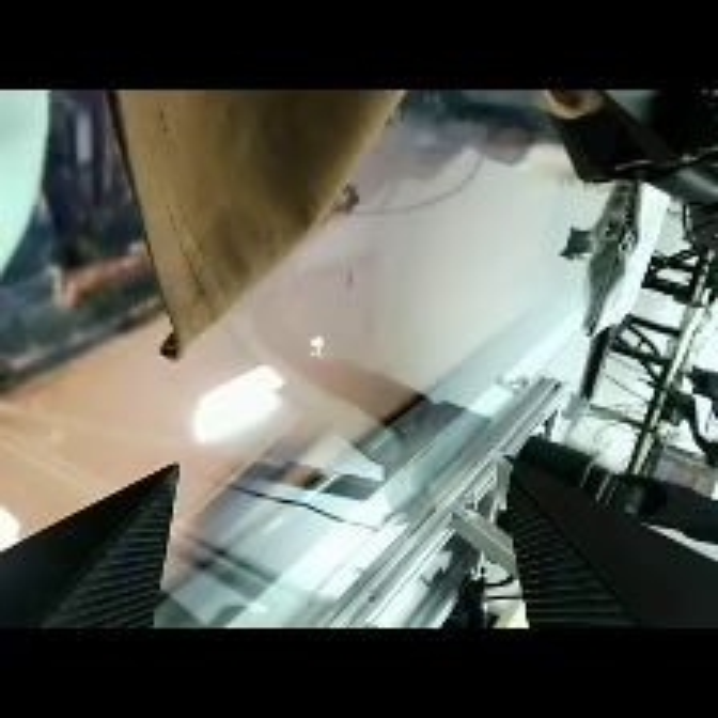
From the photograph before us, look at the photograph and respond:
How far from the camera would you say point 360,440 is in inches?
19.84

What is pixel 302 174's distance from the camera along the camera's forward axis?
30.0cm

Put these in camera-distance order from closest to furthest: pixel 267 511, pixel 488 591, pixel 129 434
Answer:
pixel 129 434, pixel 267 511, pixel 488 591

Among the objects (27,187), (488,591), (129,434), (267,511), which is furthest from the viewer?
(488,591)

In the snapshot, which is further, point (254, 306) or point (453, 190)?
point (453, 190)

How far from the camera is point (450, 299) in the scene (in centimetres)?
56.5

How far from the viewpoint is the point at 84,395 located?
26.9cm

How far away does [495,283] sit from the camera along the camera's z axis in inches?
25.18

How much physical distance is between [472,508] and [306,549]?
10.24 inches

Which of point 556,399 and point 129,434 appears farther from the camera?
point 556,399

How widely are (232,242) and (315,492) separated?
21.8cm

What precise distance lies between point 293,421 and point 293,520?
0.234 feet

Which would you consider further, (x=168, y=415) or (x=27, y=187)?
(x=168, y=415)

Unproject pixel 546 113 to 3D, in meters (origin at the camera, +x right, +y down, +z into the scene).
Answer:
(0.162, -0.197, 0.588)

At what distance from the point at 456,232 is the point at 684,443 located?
2758 mm

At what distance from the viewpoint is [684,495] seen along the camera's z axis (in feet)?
2.59

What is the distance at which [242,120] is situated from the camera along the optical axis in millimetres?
274

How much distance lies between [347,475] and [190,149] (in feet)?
0.94

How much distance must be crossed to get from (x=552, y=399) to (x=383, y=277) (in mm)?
518

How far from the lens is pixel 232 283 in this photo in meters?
0.30

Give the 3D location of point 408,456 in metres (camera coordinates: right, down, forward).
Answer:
(0.056, 0.065, 0.584)

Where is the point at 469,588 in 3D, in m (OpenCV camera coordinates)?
(0.140, 0.224, 0.794)

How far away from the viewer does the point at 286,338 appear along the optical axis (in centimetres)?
38.0
